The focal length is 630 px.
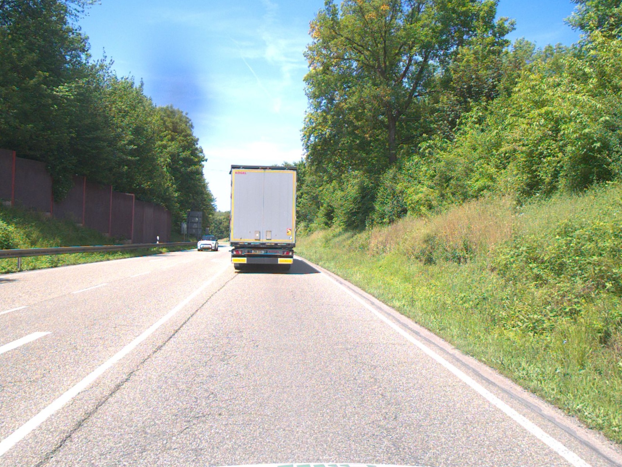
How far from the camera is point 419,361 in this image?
7.73 meters

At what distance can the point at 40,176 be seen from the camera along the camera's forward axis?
3805 centimetres

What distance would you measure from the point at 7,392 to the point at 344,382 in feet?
10.8

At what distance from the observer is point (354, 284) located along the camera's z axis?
19.7 m

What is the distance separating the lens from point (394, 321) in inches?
448

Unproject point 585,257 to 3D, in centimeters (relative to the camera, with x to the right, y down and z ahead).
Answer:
(403, 34, 937)

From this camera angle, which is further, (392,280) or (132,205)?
(132,205)

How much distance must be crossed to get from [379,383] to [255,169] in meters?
17.6

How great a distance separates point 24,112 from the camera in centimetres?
3570

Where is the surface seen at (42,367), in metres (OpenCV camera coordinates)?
(-3.03, 1.44, 7.04)

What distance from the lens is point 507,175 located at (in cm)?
1906

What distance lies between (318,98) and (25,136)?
18219 mm

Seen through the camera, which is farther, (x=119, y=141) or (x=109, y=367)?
(x=119, y=141)

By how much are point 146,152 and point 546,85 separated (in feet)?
135

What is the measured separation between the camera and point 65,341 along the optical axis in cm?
868

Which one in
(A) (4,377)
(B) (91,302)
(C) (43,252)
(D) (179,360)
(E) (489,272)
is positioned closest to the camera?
(A) (4,377)

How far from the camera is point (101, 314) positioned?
11.5 meters

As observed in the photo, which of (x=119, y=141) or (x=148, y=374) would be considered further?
(x=119, y=141)

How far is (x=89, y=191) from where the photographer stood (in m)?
44.0

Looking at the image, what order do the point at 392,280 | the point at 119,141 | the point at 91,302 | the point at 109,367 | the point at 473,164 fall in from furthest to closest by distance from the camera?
the point at 119,141, the point at 473,164, the point at 392,280, the point at 91,302, the point at 109,367

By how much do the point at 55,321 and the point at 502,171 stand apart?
44.6ft

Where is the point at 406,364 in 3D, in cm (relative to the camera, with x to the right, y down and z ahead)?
(114, 149, 759)

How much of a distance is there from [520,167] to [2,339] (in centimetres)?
1355
